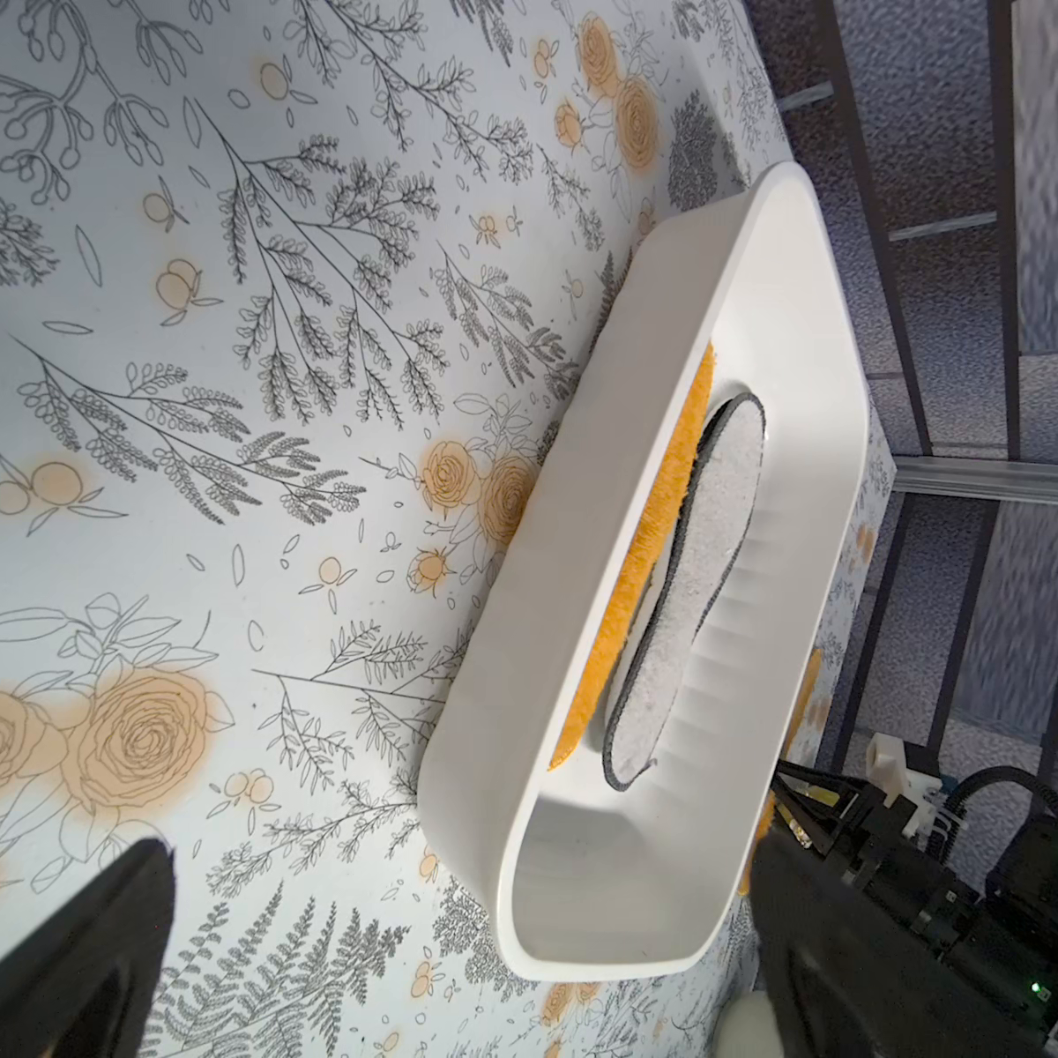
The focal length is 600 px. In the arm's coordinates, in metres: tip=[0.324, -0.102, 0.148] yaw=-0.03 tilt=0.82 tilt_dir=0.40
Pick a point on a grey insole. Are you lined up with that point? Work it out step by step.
Grey insole: at (712, 523)
Going straight down, the gripper lands at: (170, 650)
Offset right in the image ≈ 0.319 m
Offset up in the image ≈ 0.005 m
Image right, in the arm's axes = (cos(yaw), sin(yaw)) = (cos(-0.03), sin(-0.03)) = (1.000, -0.030)
Image up, in the arm's axes = (-sin(yaw), cos(yaw)) = (0.030, 1.000)
Move = offset right · image right + offset up · image up = 0.319 · (1.000, -0.030) + 0.005 · (0.030, 1.000) = (0.319, -0.005) m
Target = tip + move = (0.324, -0.102) + (0.319, -0.005) = (0.643, -0.107) m
Distance to move = √(0.319² + (-0.005)²) = 0.319 m
Lined up (within 0.02 m)? 0.319 ≥ 0.02, so no
